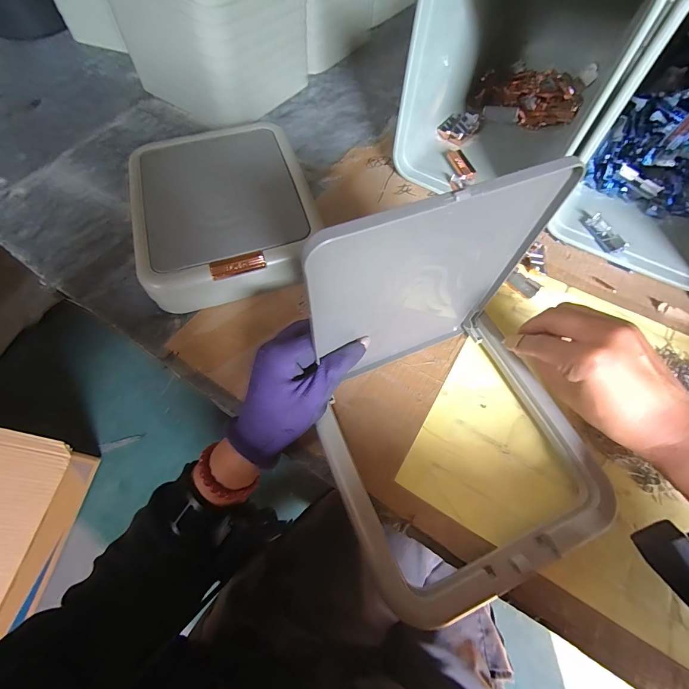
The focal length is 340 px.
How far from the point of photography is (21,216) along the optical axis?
0.469 m

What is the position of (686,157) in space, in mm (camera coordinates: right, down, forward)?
(481, -262, 477)

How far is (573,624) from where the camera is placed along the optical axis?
0.861 feet

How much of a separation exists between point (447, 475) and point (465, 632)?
0.231m

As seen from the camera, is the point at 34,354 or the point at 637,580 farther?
the point at 34,354

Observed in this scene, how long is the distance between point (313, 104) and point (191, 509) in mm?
646

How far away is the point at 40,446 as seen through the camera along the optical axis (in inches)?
25.96

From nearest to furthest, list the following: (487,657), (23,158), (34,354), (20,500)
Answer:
(487,657), (23,158), (20,500), (34,354)

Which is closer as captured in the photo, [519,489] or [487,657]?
[519,489]

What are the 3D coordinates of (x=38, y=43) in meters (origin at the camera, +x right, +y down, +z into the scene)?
(-0.602, -0.592, 0.668)

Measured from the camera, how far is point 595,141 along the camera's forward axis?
359 mm

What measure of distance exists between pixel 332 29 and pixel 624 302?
671mm

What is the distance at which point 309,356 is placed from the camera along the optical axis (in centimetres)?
29.0

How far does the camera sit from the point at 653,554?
0.758 feet

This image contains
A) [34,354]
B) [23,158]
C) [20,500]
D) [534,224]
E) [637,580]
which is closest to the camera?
[534,224]

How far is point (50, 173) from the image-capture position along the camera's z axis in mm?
524

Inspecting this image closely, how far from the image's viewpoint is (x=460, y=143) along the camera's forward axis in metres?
0.526

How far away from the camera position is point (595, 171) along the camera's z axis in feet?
1.595

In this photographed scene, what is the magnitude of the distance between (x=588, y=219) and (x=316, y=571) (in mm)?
557

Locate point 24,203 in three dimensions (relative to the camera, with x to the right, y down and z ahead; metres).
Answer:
(-0.456, -0.201, 0.483)

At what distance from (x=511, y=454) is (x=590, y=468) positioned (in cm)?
6.1

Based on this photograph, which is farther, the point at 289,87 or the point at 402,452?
the point at 289,87

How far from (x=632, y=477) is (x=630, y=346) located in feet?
0.538
